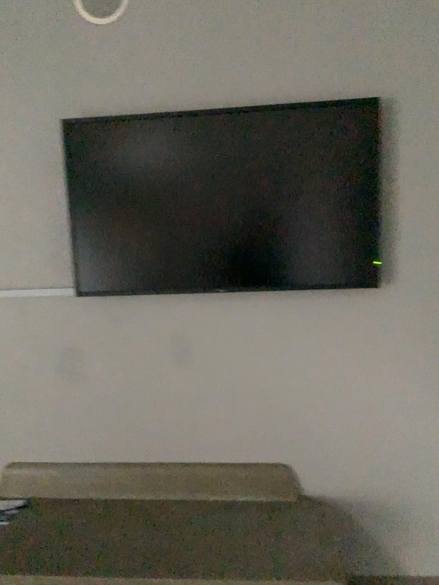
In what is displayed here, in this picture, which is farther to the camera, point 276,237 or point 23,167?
point 23,167

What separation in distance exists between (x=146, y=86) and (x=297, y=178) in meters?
0.74

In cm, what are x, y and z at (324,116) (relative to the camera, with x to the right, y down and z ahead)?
(41, -65, 188)

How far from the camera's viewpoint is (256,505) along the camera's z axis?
2.15 m

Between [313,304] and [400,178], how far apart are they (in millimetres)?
612

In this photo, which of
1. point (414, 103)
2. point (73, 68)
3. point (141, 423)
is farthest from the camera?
point (141, 423)

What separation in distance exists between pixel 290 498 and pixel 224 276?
3.38ft

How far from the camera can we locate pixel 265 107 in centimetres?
191

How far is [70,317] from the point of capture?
2.19 meters

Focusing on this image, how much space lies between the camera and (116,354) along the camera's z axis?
218 cm

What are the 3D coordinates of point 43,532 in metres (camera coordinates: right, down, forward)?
(-0.71, 1.00, 1.98)

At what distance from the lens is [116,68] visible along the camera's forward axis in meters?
2.02

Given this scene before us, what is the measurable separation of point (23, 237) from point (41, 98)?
1.98ft

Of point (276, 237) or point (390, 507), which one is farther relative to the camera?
point (390, 507)

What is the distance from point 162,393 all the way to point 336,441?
790mm

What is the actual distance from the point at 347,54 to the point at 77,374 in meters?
1.77

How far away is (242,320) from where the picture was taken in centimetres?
210

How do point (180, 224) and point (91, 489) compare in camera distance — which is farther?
point (91, 489)

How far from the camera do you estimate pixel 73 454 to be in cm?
226

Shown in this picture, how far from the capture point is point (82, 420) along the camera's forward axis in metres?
2.24

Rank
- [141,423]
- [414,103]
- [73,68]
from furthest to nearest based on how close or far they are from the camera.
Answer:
[141,423], [73,68], [414,103]

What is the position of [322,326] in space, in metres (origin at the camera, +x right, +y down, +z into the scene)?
(0.44, 0.17, 2.06)

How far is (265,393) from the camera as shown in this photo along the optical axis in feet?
6.98
